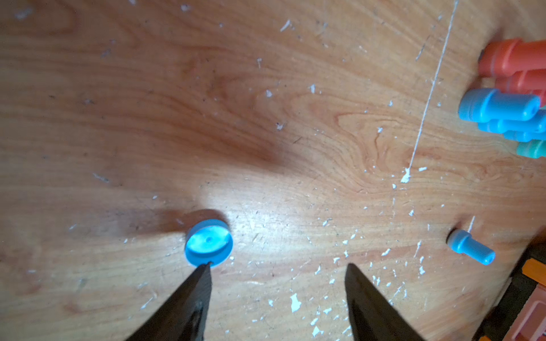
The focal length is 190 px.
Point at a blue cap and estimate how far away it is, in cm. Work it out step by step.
Pixel: (209, 243)
Opposite edges: (186, 242), (233, 243)
Apparent size = √((233 - 186)² + (243 - 242)²) = 47 px
True size ≈ 2.6 cm
Distance from the camera = focal length × true size / apparent size = 190 × 2.6 / 47 = 10.5 cm
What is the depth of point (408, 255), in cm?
21.1
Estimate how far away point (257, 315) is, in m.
0.149
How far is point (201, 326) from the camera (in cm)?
8.6
